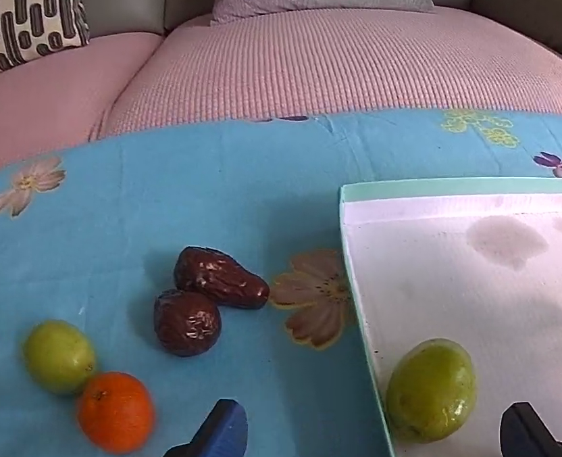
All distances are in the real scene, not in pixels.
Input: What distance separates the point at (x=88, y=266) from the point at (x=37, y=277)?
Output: Around 44 mm
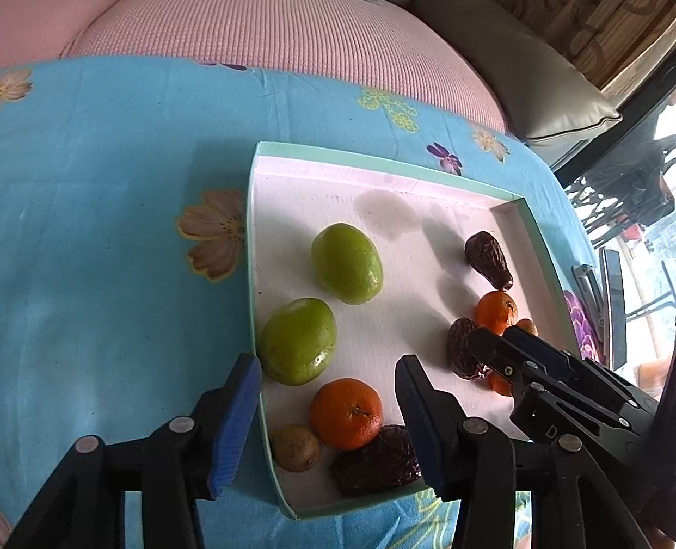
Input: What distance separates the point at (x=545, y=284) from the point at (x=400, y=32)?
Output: Around 503 mm
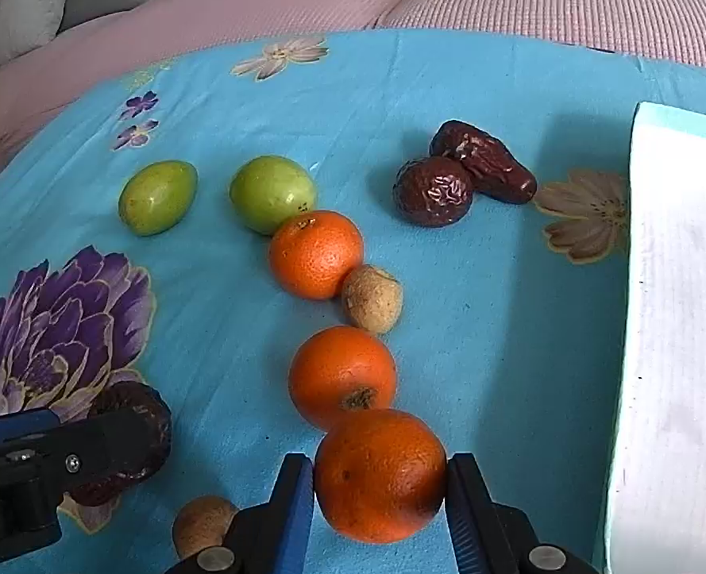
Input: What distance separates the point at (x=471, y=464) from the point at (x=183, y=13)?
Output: Around 772 mm
